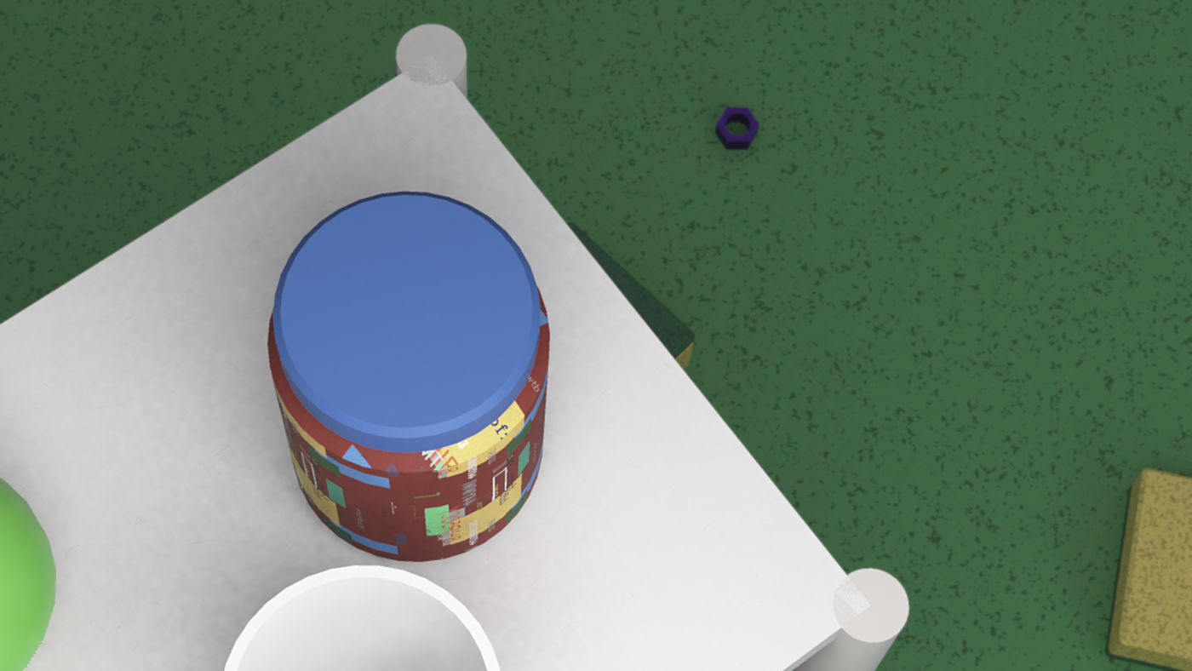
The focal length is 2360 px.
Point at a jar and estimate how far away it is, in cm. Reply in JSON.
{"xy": [411, 374], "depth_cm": 57.8}
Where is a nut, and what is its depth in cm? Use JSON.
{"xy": [742, 118], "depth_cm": 121.1}
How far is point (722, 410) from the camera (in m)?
1.158
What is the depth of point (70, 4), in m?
1.224
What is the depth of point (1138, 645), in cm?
109.4
